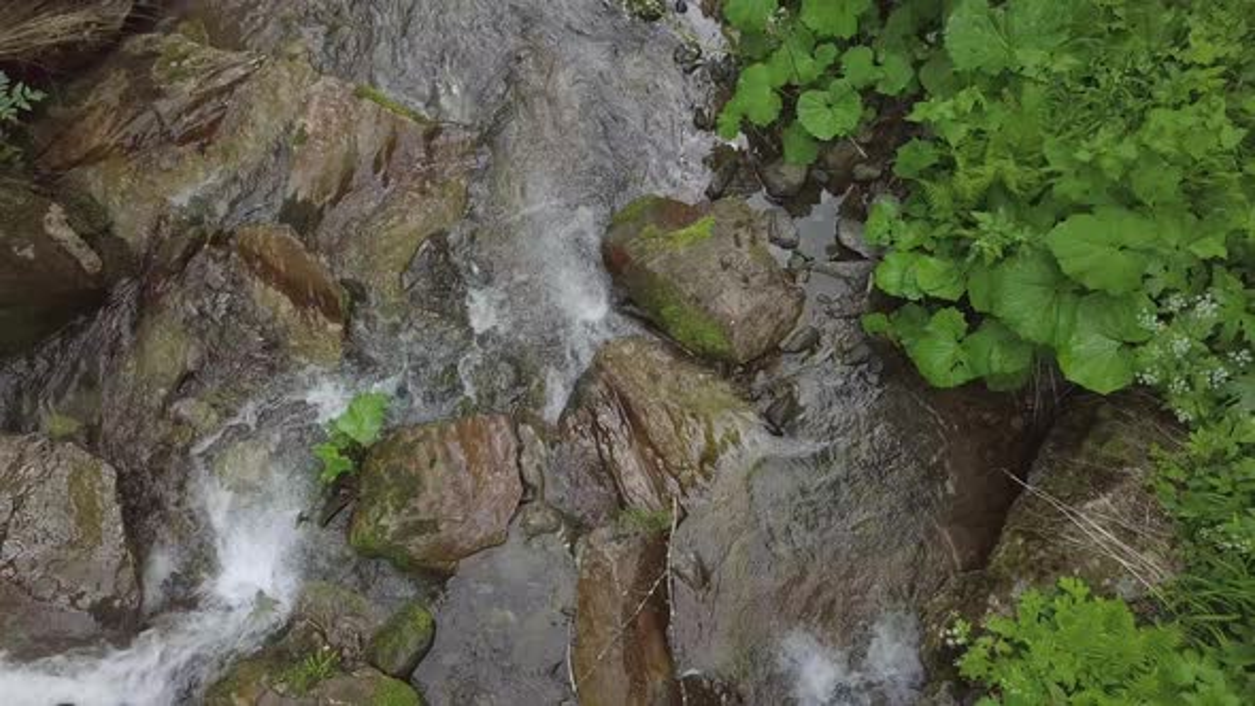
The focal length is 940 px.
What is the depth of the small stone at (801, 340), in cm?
546.9
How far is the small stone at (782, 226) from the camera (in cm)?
573.8
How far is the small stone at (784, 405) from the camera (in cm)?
530.5
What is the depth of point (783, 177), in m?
5.816
